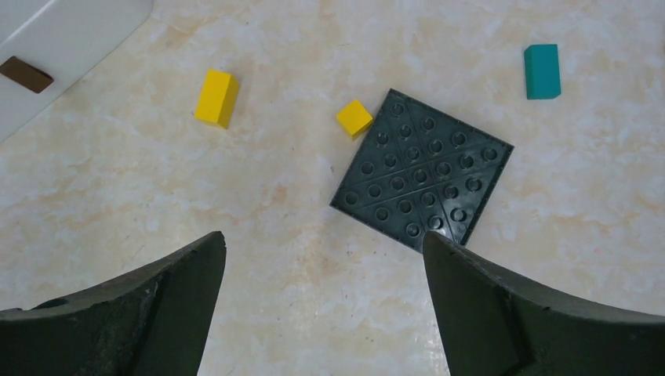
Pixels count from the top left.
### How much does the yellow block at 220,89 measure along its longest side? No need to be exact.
In real life, the yellow block at 220,89 is about 5 centimeters long.

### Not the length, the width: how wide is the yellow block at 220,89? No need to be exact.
To fit around the yellow block at 220,89, the fingers should spread 3 centimeters.

